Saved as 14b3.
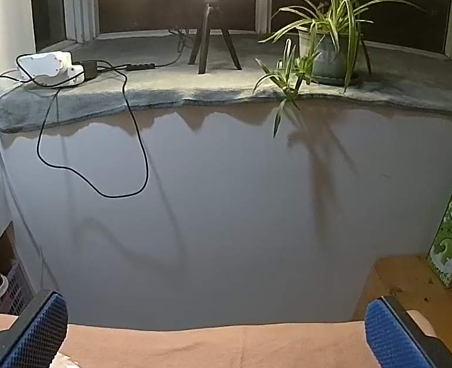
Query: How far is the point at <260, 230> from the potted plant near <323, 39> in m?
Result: 0.454 meters.
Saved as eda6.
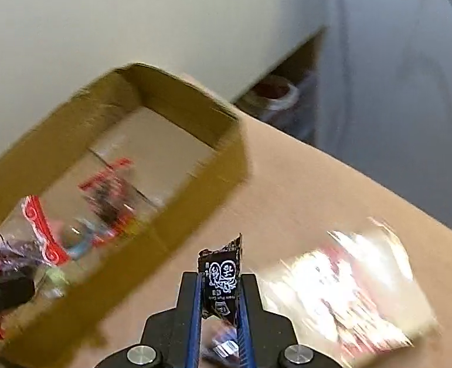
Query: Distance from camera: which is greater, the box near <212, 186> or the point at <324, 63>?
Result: The point at <324, 63>.
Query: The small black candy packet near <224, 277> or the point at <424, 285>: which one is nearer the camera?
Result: The small black candy packet near <224, 277>.
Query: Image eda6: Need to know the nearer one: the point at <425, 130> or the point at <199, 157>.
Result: The point at <199, 157>.
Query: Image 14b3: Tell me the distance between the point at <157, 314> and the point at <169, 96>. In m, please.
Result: 0.647 meters.
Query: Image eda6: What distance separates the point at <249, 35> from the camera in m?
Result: 0.525 meters.
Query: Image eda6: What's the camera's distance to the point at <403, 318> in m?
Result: 0.192 meters.
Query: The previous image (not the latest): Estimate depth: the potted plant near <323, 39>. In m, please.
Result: 0.649 meters.
